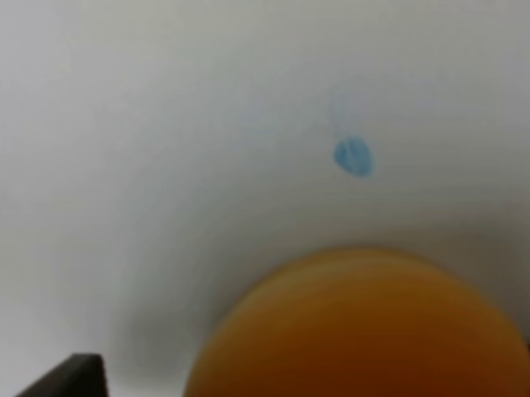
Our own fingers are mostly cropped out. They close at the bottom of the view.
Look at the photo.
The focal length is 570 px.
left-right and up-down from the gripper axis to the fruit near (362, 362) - 0.007 m to the right, 0.018 m up.
